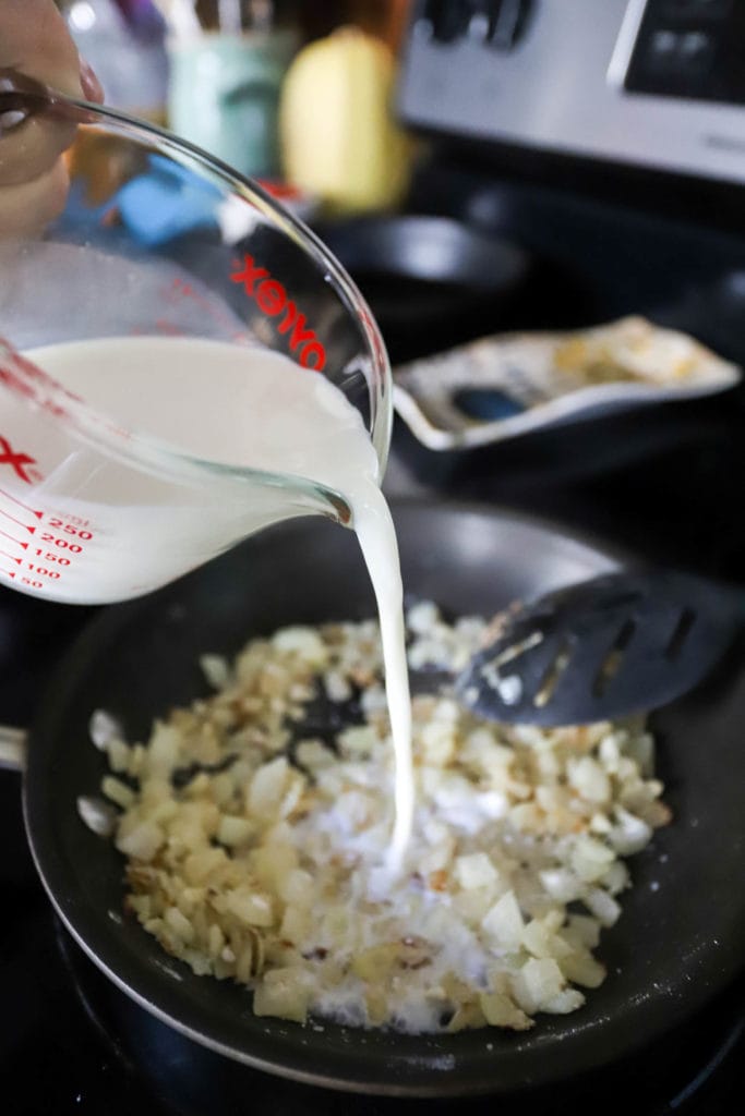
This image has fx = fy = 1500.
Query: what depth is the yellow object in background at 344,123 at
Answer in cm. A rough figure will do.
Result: Around 133 centimeters
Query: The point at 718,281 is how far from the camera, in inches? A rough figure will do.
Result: Around 45 inches
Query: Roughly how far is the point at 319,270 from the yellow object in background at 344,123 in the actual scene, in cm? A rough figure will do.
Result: Around 57 centimeters
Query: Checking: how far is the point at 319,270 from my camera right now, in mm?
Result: Around 807 millimeters
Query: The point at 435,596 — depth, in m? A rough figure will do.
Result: Around 0.98 meters
